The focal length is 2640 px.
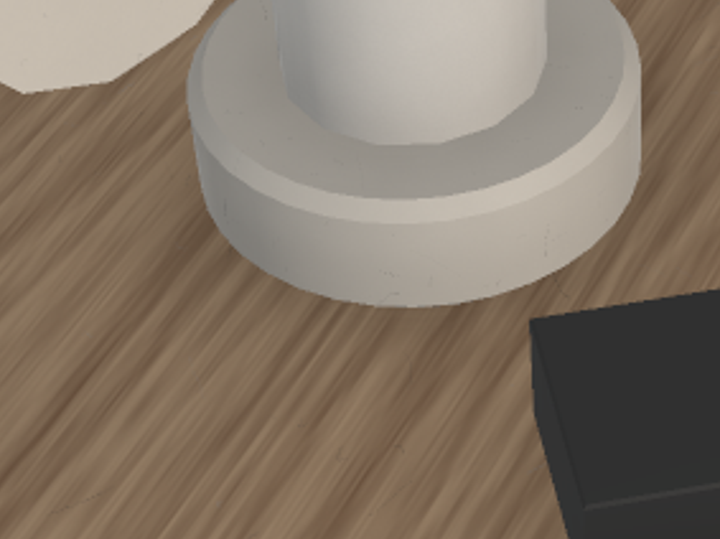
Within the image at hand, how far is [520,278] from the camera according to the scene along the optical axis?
64.1 centimetres

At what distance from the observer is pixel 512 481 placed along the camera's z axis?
601 millimetres

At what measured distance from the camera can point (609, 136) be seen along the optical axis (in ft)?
2.10

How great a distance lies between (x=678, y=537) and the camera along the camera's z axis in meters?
0.56

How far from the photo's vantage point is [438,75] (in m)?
0.62

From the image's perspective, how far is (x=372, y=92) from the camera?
62.7 cm

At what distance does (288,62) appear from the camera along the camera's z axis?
0.64m

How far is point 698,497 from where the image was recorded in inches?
21.81
